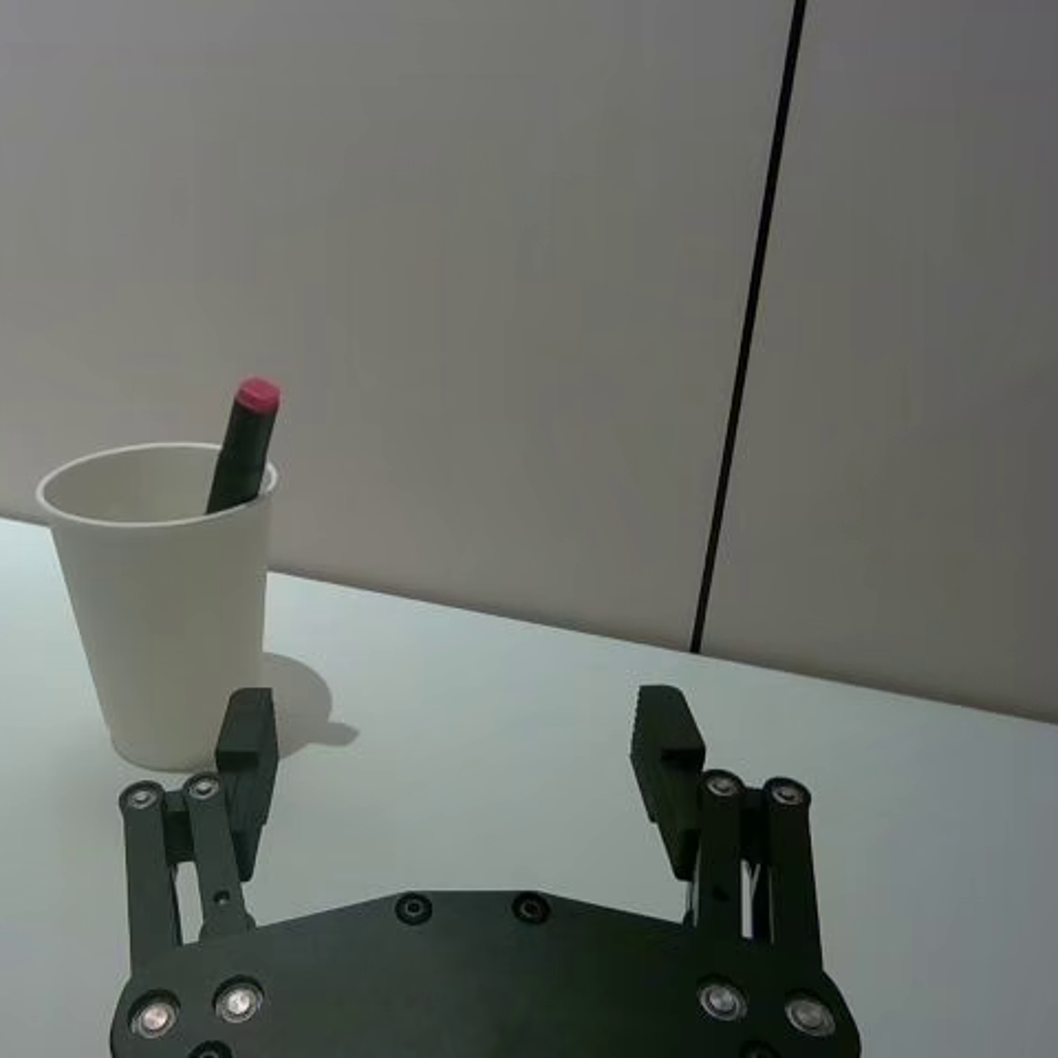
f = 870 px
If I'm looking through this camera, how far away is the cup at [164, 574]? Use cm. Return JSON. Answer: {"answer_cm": 29.3}
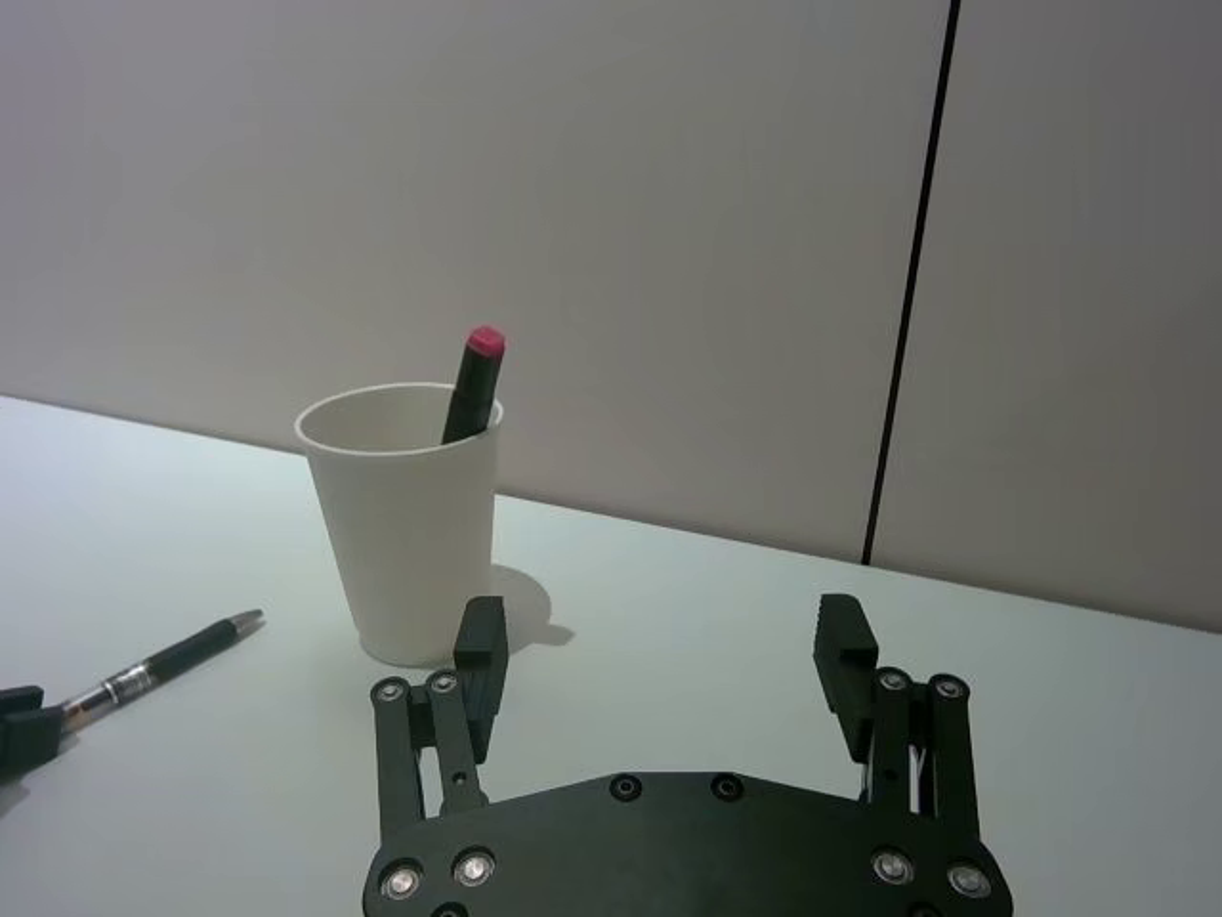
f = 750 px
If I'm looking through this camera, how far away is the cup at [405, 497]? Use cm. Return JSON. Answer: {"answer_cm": 29.4}
